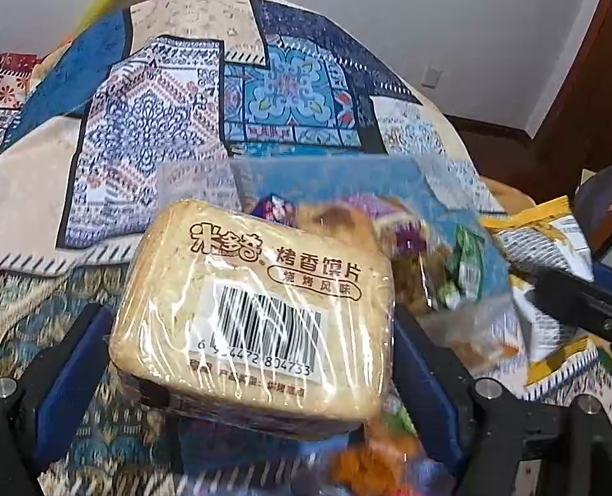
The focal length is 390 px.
camera depth of point <235, 416> - 9.4 cm
shallower of point <222, 308> and point <301, 14> - point <222, 308>
depth to point <221, 442> - 22.0 cm
distance camera to point <59, 3> - 95.3 cm
relative depth point <153, 91> wrt point <84, 181> - 9.2 cm
3D distance between point <84, 181> and point <221, 442> - 27.7 cm
Distance (point <59, 3>, point <235, 416>) - 147.8 cm
